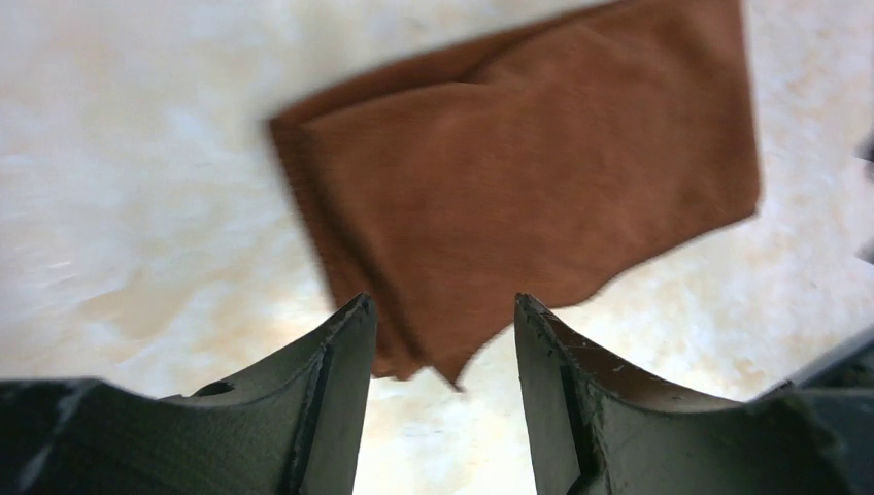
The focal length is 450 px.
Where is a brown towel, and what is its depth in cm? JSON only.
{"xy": [508, 165], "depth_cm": 23.9}
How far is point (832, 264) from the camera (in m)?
0.41
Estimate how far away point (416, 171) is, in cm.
22.0
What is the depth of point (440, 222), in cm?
23.0
